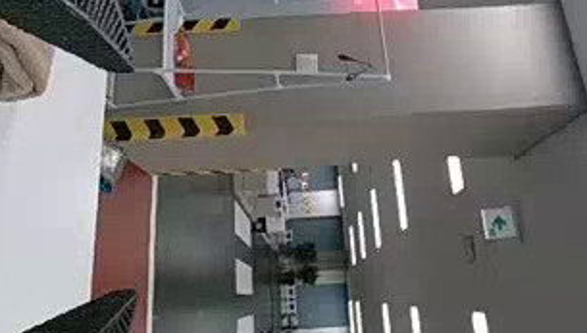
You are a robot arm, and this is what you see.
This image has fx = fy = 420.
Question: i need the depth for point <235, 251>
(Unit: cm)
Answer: Approx. 676 centimeters

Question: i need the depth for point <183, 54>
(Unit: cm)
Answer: Approx. 218 centimeters

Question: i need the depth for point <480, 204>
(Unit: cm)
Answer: Approx. 375 centimeters

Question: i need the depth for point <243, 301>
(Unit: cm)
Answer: Approx. 713 centimeters

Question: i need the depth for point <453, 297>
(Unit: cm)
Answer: Approx. 455 centimeters

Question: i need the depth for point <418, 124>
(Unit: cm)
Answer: Approx. 240 centimeters

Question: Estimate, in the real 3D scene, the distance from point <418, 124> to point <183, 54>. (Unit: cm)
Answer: Approx. 134 centimeters

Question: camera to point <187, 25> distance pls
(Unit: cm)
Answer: Approx. 249 centimeters

